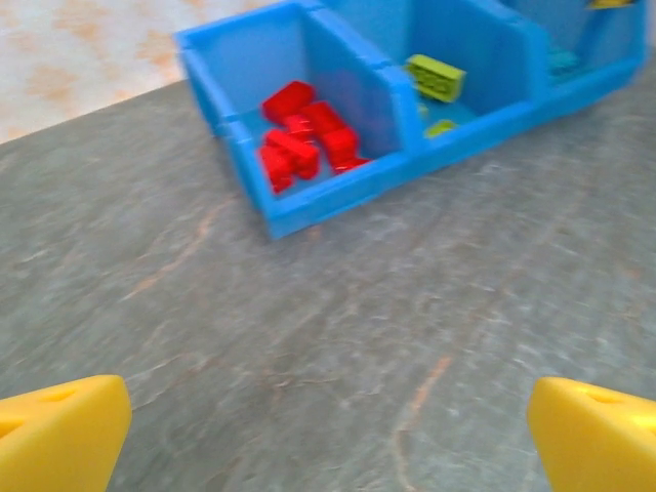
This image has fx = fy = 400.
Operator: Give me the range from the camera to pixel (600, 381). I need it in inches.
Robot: 11.8
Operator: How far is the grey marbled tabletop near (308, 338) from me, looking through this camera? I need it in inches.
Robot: 13.1
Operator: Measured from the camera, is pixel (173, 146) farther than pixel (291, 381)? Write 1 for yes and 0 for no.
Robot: 1
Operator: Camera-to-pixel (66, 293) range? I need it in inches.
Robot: 14.7
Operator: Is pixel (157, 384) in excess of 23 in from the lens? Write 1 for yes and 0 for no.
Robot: 0
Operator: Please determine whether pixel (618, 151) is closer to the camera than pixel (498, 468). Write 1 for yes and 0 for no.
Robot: 0
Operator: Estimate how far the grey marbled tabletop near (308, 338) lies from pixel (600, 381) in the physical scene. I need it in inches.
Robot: 8.8
